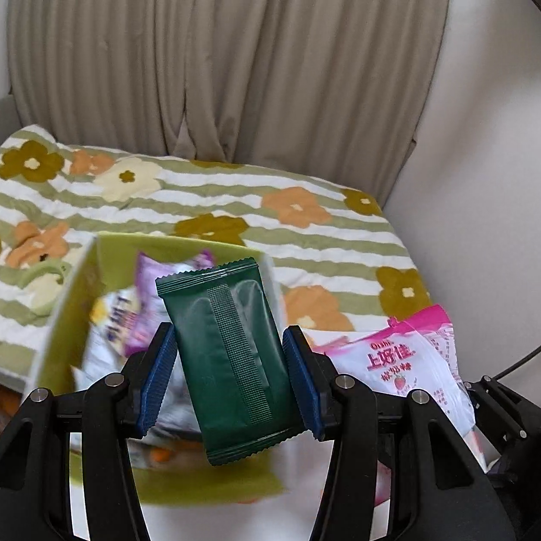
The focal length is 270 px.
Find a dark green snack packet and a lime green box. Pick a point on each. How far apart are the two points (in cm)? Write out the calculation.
Dark green snack packet: at (231, 357), depth ≈ 10.2 cm
Lime green box: at (72, 310), depth ≈ 28.3 cm
Gap in the image plane ≈ 19.8 cm
Depth gap = 28.3 - 10.2 = 18.1 cm
Total distance = sqrt(gap in the image plane^2 + depth gap^2) = sqrt(19.8^2 + 18.1^2) = 26.8 cm
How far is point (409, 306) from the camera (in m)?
0.755
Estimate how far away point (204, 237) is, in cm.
84.4
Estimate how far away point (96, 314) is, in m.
0.301
